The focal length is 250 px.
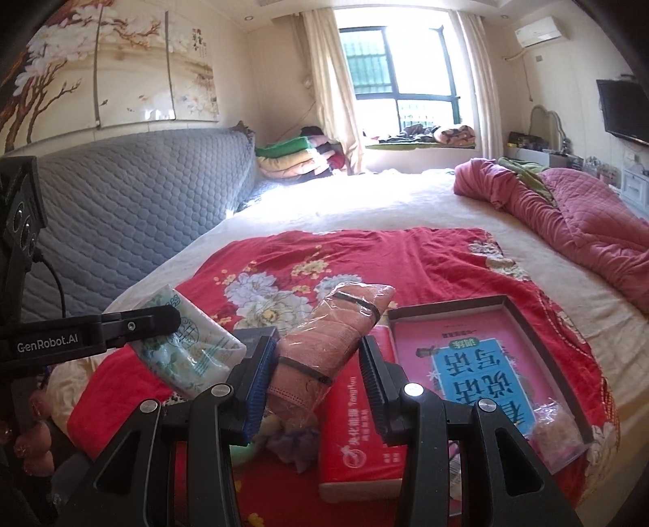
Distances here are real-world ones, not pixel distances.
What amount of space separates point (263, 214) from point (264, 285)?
2.166ft

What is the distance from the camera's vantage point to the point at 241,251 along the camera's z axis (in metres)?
0.723

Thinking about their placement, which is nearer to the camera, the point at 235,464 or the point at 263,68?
the point at 235,464

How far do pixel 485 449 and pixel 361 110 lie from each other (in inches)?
146.85

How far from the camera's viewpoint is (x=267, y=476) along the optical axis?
0.656ft

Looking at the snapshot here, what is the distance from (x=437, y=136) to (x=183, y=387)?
10.561 feet

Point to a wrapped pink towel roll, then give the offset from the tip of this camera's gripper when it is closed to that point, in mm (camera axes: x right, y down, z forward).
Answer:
(329, 345), offset (3, -6, -17)

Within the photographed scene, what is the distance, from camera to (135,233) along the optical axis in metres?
0.713

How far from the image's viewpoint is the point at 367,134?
2.860m

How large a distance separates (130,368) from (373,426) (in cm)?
42.9

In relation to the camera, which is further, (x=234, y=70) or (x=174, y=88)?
(x=234, y=70)

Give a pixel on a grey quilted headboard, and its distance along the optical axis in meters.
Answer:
(134, 211), 0.710 meters

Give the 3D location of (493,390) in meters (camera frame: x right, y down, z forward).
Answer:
(0.216, 0.140, 0.233)

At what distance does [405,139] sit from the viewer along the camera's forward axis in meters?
2.645

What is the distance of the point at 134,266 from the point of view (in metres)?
0.693

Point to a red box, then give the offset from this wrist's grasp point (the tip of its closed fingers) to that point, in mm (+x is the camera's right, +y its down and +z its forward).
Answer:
(357, 438), offset (28, 86, 32)

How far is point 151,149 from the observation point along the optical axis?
0.794 meters

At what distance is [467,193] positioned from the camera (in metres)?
0.962

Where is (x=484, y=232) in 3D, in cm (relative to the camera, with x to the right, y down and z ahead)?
(48.1, -13.3, 61.0)

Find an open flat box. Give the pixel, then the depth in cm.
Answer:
[487,357], 28.0 cm

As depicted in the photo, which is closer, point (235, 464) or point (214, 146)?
point (235, 464)
